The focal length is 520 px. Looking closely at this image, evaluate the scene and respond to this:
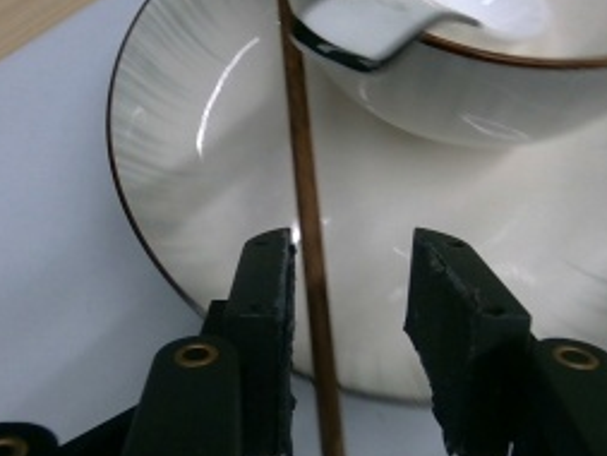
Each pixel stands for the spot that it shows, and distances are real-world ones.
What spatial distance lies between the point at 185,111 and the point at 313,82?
0.046 meters

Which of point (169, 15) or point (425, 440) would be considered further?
point (169, 15)

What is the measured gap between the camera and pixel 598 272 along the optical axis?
15.0cm

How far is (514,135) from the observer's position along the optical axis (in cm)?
13.1

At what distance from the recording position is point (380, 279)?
15.4 cm

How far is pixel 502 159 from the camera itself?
0.172 m

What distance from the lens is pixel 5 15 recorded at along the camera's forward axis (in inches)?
9.15

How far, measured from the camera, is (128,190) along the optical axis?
140 mm

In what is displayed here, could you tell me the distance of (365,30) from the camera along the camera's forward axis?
0.086m

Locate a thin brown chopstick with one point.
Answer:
(308, 241)

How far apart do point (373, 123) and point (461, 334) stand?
0.112 metres

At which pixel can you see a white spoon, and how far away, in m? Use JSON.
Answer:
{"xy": [399, 18], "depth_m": 0.090}

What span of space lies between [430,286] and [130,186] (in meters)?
0.089

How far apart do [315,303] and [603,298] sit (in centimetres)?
8.0

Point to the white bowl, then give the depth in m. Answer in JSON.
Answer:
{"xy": [567, 34], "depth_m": 0.163}

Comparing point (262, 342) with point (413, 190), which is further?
point (413, 190)

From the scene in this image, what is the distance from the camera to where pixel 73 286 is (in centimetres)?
16.1

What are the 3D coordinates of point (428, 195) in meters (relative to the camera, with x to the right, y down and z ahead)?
(0.040, -0.010, 0.167)

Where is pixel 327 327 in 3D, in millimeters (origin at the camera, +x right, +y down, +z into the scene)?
(7, 28, 146)
